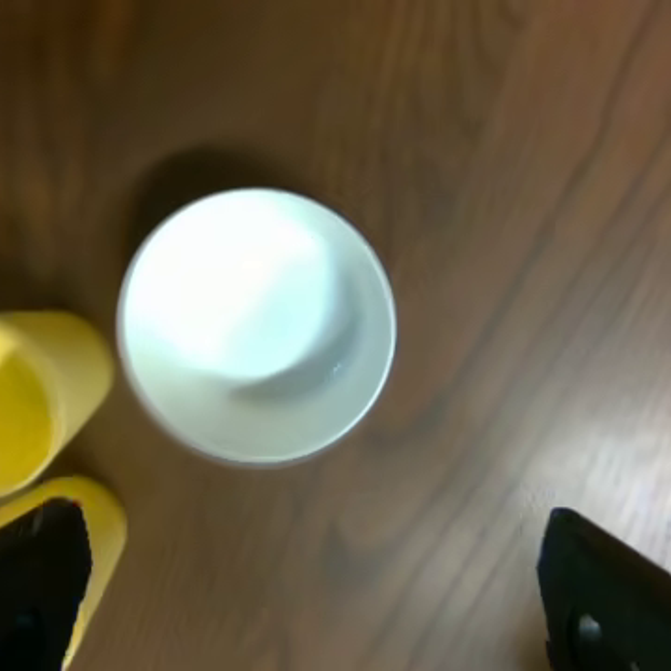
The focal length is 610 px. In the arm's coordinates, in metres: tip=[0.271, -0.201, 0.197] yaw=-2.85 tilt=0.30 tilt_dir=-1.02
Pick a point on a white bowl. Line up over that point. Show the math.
White bowl: at (256, 321)
Going straight down, the gripper lands at: (341, 348)
Error right in the image ≈ -0.042 m
Error up in the image ≈ 0.012 m
Image right, in the arm's axes = (cos(yaw), sin(yaw)) = (cos(-2.85), sin(-2.85)) = (-0.958, -0.287)
Image up, in the arm's axes = (-sin(yaw), cos(yaw)) = (0.287, -0.958)
Move = error right · image right + error up · image up = -0.042 · (-0.958, -0.287) + 0.012 · (0.287, -0.958) = (0.044, 0.001) m
Target = tip + move = (0.271, -0.201) + (0.044, 0.001) = (0.315, -0.200) m
Length of the move = √(0.044² + 0.001²) = 0.044 m
Already lined up (within 0.02 m)? 0.044 ≥ 0.02, so no
